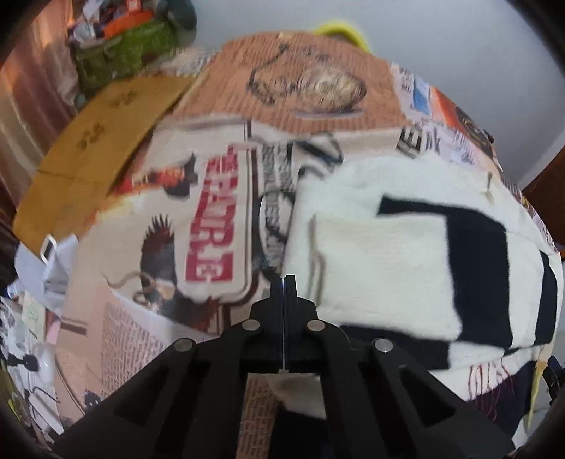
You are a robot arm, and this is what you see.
distance camera to the sweater @ (388, 264) = 14cm
estimated depth of the bedspread @ (211, 229) = 18cm
the spot at (383, 80) observed depth = 38cm
the spot at (432, 169) camera range = 21cm
straight-line distance the sweater @ (388, 264) to the bedspread @ (211, 229) = 14cm
the spot at (413, 346) depth estimate = 11cm
